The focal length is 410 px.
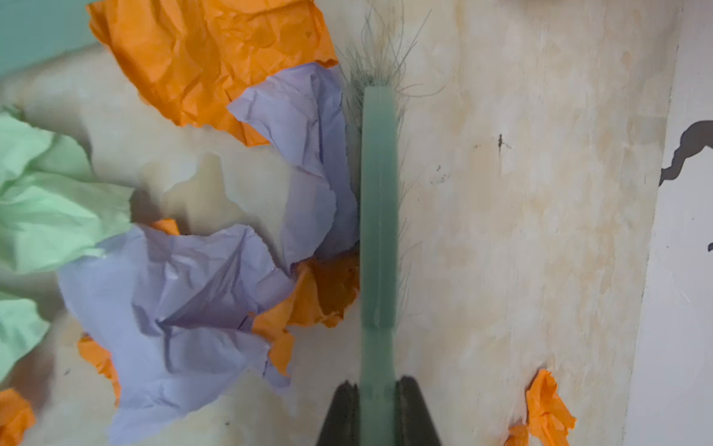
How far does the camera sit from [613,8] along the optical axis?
31.0 centimetres

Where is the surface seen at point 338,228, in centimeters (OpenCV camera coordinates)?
(-0.8, 0.1, 19.5)

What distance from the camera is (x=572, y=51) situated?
292 mm

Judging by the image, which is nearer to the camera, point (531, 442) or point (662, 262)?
point (531, 442)

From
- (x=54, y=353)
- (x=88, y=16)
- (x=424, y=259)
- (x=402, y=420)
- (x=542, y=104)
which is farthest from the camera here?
(x=542, y=104)

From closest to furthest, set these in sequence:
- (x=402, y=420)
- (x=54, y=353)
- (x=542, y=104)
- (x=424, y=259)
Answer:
1. (x=402, y=420)
2. (x=54, y=353)
3. (x=424, y=259)
4. (x=542, y=104)

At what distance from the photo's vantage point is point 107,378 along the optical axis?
6.57 inches

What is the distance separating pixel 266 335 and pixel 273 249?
0.114 feet

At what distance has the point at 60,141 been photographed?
0.135 meters

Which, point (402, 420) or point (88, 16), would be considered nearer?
point (402, 420)

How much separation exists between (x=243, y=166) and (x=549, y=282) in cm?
27.8

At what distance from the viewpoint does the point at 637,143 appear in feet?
1.271

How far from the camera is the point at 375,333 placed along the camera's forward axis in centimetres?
9.5

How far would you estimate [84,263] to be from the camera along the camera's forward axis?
0.136 m

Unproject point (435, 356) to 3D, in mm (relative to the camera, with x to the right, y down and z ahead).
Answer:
(52, 80, 278)

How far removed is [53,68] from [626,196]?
457 millimetres

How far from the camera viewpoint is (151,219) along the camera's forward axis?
161 millimetres

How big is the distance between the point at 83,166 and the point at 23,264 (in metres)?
0.035

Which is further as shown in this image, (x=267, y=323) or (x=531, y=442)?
(x=531, y=442)

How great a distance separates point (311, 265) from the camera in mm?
196

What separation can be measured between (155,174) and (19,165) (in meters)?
0.040

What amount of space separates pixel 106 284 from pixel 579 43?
332 millimetres

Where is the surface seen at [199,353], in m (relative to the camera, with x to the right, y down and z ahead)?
(-0.054, 0.041, 0.150)
